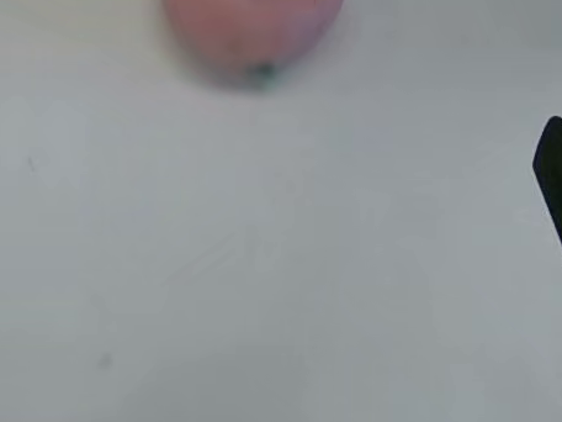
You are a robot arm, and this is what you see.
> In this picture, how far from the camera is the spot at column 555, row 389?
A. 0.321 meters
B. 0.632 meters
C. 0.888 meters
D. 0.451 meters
A.
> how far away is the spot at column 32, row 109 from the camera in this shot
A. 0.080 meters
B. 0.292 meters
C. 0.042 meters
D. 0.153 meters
B.
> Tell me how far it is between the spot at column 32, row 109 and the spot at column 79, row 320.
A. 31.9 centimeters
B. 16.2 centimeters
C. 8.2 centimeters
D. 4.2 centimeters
C.
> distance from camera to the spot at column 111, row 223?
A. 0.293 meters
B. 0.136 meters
A.
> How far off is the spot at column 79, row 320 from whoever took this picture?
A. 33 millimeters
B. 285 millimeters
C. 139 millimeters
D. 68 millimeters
B.
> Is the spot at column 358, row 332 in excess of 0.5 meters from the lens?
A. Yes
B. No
B.
